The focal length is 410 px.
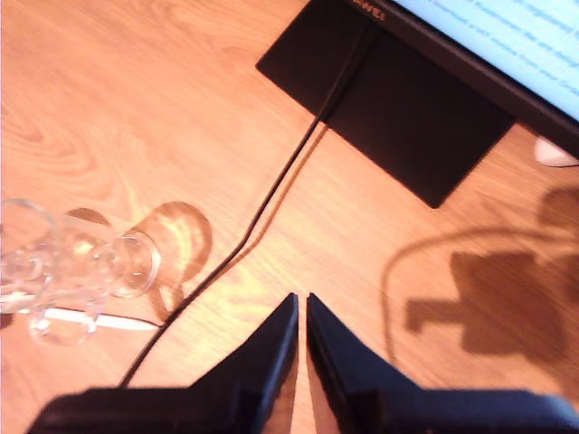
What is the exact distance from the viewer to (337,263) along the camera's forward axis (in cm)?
30.2

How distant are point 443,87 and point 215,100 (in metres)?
0.180

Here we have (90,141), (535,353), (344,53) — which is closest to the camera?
(535,353)

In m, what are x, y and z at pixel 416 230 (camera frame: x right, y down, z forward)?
(0.087, 0.009, 0.294)

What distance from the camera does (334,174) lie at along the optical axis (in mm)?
314

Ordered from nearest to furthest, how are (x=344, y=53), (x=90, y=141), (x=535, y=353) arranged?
1. (x=535, y=353)
2. (x=344, y=53)
3. (x=90, y=141)

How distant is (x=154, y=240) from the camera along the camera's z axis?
33.6 cm

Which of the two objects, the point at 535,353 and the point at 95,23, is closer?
the point at 535,353

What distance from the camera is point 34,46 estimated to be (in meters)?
0.393

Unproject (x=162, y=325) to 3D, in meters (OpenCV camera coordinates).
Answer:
(-0.103, 0.085, 0.321)

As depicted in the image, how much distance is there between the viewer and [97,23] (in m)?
0.383

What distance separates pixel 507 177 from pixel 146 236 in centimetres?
27.7

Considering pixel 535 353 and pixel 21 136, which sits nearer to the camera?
pixel 535 353

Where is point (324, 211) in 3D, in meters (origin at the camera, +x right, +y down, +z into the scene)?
(0.022, -0.004, 0.311)

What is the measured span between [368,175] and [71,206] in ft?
0.829

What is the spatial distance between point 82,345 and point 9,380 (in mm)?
74

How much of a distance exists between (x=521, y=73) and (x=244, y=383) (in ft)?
0.536

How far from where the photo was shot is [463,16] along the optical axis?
169mm

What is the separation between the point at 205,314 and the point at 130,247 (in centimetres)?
8.6

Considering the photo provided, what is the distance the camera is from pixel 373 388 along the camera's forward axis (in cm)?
7.7

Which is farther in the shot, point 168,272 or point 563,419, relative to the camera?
point 168,272

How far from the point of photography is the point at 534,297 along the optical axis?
0.271m

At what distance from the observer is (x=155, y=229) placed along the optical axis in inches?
13.28
